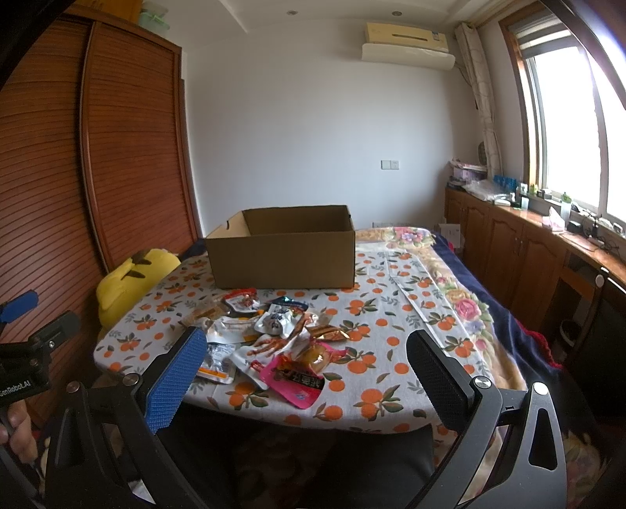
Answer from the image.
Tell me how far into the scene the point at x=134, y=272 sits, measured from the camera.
0.70 metres

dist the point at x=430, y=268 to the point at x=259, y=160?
1.81 metres

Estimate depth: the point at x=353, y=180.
2.14 metres

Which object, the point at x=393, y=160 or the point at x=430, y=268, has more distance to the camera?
the point at x=393, y=160

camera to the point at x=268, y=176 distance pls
2.20 metres

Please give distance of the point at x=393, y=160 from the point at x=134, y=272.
2.16 metres

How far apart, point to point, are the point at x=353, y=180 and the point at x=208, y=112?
1.62 metres

